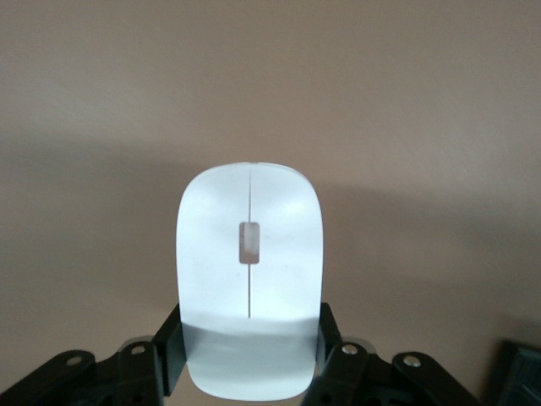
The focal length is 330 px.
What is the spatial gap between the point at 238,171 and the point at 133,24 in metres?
0.17

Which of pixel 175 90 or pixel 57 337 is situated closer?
pixel 175 90

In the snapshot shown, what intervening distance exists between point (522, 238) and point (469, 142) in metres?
0.08

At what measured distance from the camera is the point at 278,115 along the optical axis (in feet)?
0.75

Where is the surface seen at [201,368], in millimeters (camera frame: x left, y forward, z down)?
(30, 137, 68)

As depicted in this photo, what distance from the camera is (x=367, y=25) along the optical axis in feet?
0.72

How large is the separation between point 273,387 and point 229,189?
8.9 cm

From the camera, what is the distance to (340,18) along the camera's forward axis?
21.9 cm

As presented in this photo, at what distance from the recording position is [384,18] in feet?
0.72

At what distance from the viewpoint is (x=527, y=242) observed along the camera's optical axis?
239 millimetres

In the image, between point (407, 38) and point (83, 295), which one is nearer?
point (407, 38)

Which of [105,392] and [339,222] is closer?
[105,392]

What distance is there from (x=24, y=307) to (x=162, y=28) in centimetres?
23.5

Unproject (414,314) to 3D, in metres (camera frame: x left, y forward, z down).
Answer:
(-0.108, 0.248, 0.082)

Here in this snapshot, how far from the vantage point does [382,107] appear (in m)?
0.23

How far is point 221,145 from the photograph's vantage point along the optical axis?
0.764 ft

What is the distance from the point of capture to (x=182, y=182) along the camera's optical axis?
23.7cm
